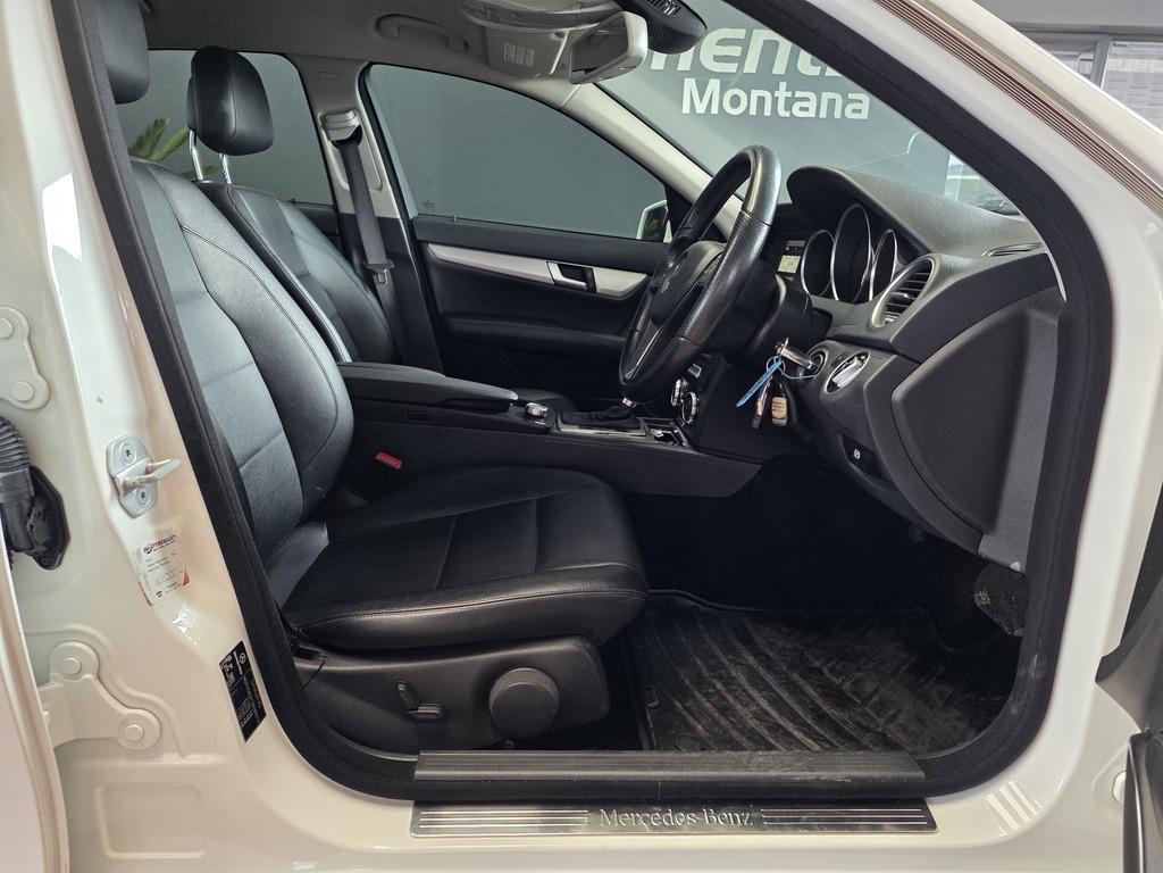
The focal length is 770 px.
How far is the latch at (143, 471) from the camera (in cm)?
62.1
